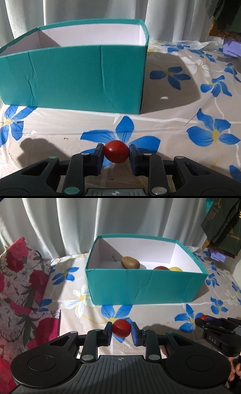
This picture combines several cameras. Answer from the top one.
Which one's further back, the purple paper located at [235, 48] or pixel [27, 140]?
purple paper located at [235, 48]
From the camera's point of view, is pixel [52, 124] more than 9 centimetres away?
Yes
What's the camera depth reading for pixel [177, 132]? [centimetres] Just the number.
20.2
